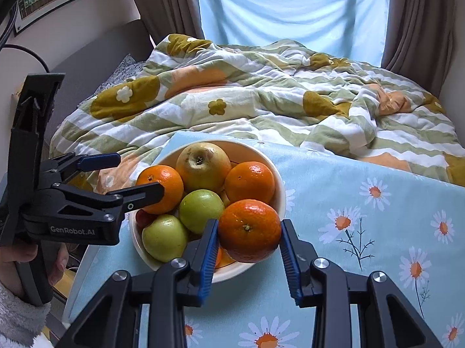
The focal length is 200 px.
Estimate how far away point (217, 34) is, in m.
1.226
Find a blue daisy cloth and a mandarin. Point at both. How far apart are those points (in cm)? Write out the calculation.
Blue daisy cloth: pixel (369, 218), depth ≈ 22.5 cm
Mandarin: pixel (250, 226), depth ≈ 10.7 cm
Gap in the image plane ≈ 16.2 cm
Depth gap = 22.5 − 10.7 = 11.8 cm
Distance = √(gap in the image plane² + depth gap²) = √(16.2² + 11.8²) = 20.0 cm
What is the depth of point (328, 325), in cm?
4.7
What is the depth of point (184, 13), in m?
0.966
